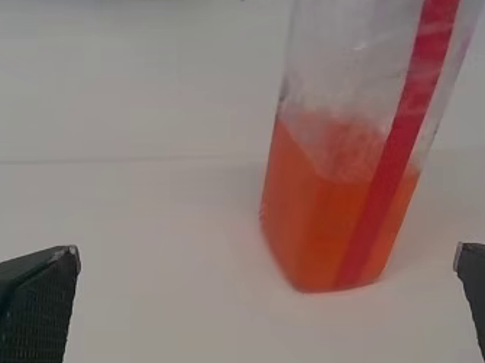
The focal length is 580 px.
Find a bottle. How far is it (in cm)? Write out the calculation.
Position in the image: (377, 109)
Edges: (286, 57), (451, 87)
Apparent size = √((451 - 286)² + (87 - 57)²) = 168 px
Actual size ≈ 5.7 cm
Distance = focal length · actual size / apparent size = 580 · 5.7 / 168 = 19.7 cm
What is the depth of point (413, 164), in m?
0.201
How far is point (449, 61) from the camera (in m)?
0.176
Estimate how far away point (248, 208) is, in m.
0.276
